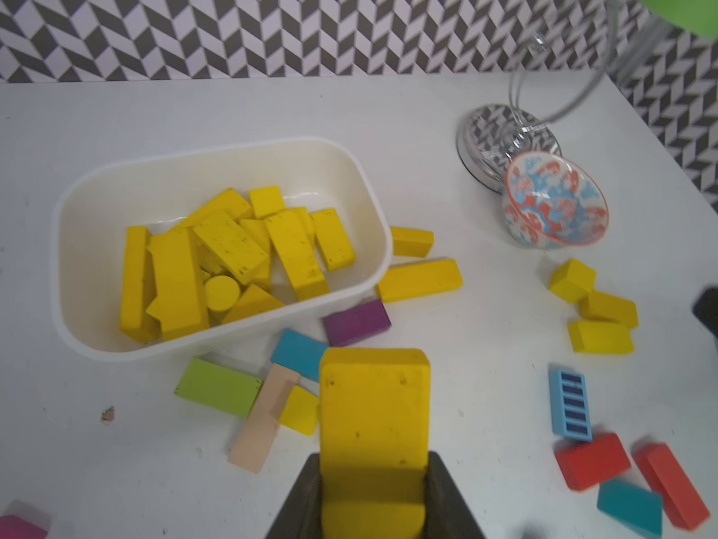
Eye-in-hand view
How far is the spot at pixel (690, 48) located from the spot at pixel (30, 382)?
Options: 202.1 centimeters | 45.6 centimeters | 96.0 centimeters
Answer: 96.0 centimeters
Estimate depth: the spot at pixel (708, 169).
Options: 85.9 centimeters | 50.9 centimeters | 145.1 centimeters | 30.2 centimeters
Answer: 50.9 centimeters
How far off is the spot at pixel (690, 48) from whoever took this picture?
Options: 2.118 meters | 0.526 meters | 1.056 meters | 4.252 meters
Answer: 0.526 meters
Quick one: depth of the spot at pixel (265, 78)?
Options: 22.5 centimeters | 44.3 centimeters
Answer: 44.3 centimeters
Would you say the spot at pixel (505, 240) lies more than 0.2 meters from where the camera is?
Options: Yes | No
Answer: Yes
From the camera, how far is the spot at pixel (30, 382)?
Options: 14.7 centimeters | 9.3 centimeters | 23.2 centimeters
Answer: 23.2 centimeters
